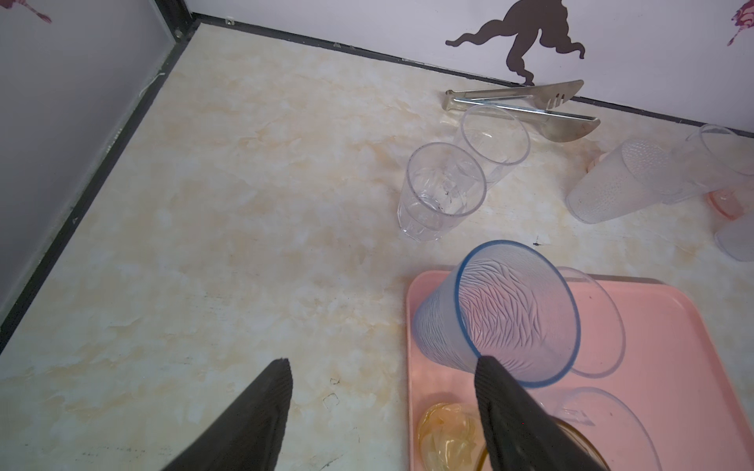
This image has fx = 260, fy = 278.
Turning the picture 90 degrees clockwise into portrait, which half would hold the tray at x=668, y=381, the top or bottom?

Bottom.

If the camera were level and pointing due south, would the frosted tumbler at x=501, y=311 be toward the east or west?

West.

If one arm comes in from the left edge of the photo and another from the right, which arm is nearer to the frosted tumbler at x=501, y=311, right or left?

Right.

